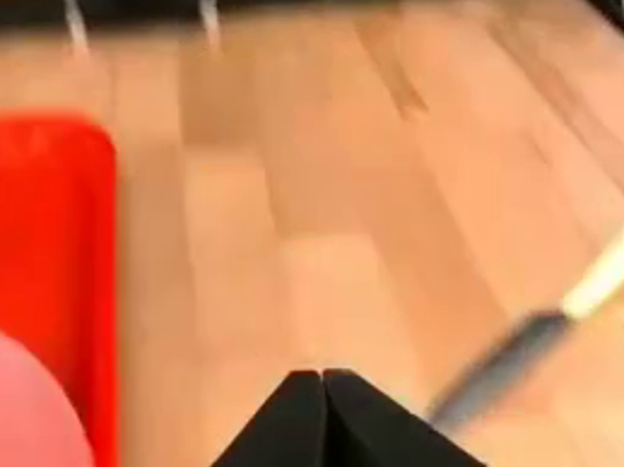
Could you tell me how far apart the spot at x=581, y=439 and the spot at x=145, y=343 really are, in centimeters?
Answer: Approx. 18.6 centimeters.
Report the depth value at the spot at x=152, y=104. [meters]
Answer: Approx. 0.529 meters.
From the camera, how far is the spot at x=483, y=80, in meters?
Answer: Approx. 0.551 meters.
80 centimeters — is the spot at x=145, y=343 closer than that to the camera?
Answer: Yes.
